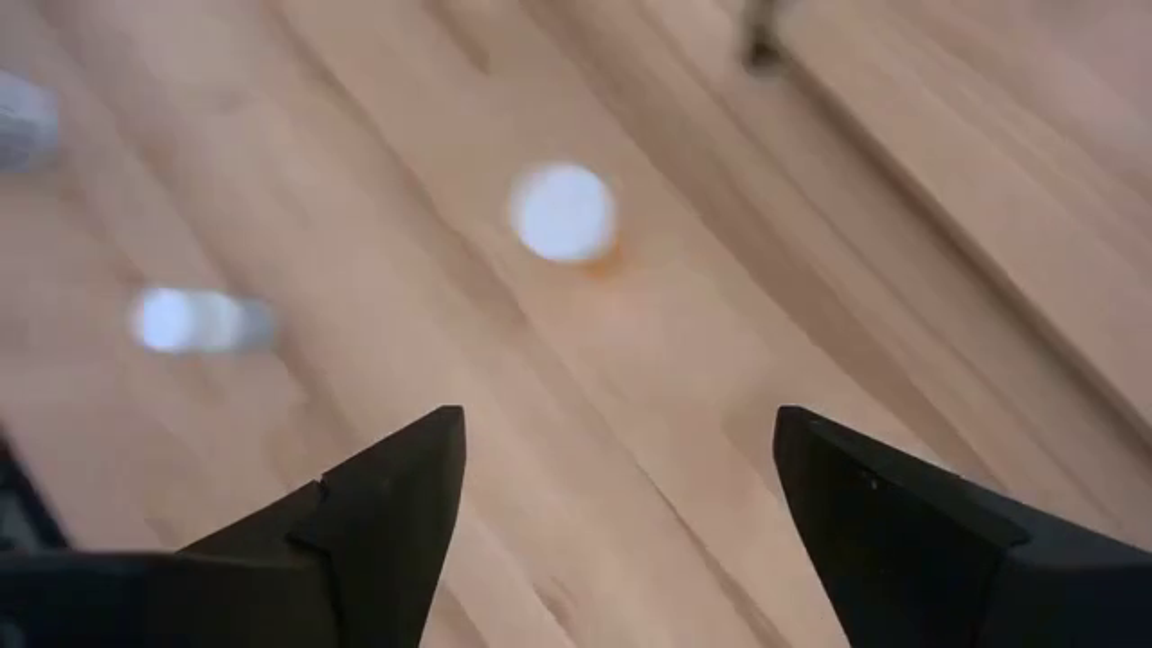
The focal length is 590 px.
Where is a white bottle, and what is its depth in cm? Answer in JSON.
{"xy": [186, 321], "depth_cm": 30.2}
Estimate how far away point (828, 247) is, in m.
0.313
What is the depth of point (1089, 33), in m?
0.255
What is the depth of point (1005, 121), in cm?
25.9
